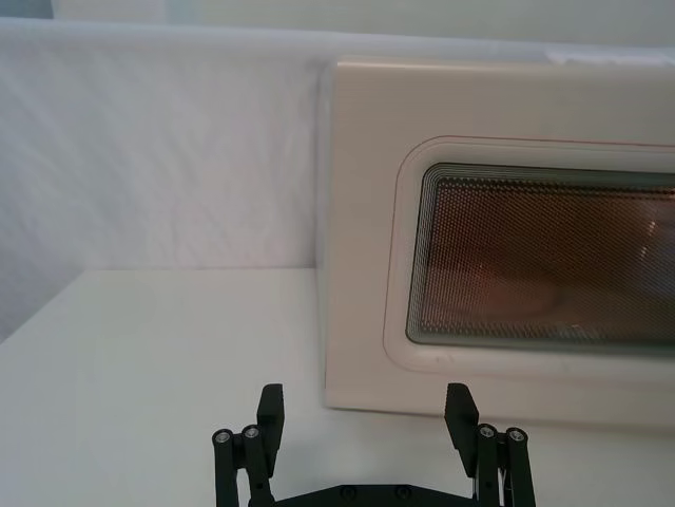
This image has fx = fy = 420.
Say the depth of the surface at (429, 99).
22.8 cm
In this picture, how far from the camera is the surface at (467, 167)?
24.9 cm
distance from the surface at (404, 335) to the surface at (288, 228)?
30.1 cm
Which is at a greater distance from the camera, the surface at (288, 228) or the surface at (42, 386)?
The surface at (288, 228)
How far are the surface at (82, 212) and the surface at (42, 386) from each other?
24.8 cm
What's the depth to the surface at (404, 335)?
29.4 cm
Under 30 cm from the camera, the surface at (293, 281)? Answer yes or no.
No
